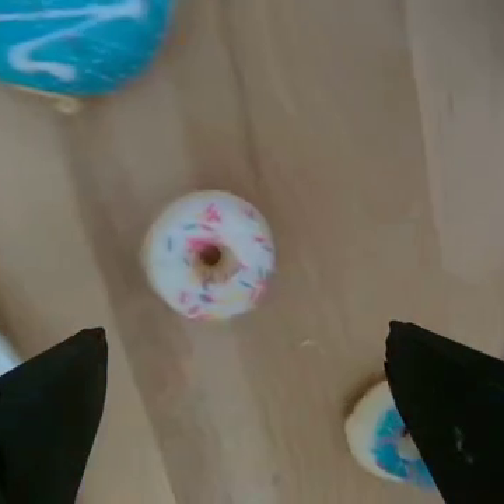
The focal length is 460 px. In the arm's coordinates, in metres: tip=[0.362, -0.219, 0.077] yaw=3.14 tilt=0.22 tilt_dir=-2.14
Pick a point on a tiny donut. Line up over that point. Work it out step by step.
Tiny donut: at (209, 258)
Going straight down, the gripper lands at: (209, 279)
Error right in the image ≈ 0.001 m
Error up in the image ≈ 0.007 m
Image right, in the arm's axes = (cos(yaw), sin(yaw)) = (cos(3.14), sin(3.14)) = (-1.000, 0.002)
Image up, in the arm's axes = (-sin(yaw), cos(yaw)) = (-0.002, -1.000)
Move = error right × image right + error up × image up = 0.001 × (-1.000, 0.002) + 0.007 × (-0.002, -1.000) = (-0.001, -0.007) m
Target = tip + move = (0.362, -0.219) + (-0.001, -0.007) = (0.361, -0.226) m
Distance to move = √((-0.001)² + (-0.007)²) = 0.007 m
Lined up to begin with (within 0.02 m)? 0.007 < 0.02, so yes
